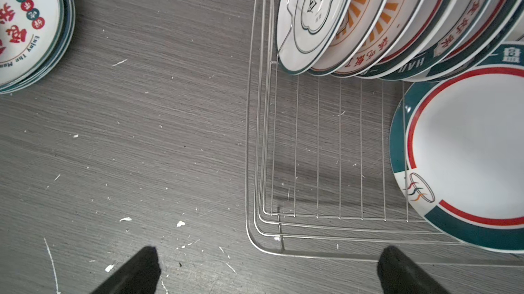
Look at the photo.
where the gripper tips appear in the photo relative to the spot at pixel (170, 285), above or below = Above.
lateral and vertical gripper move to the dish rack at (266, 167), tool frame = 0.1 inches to the left, then 4.4 inches down.
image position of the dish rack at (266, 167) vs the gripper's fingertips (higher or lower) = Higher.
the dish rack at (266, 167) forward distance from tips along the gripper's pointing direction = 8.2 inches.
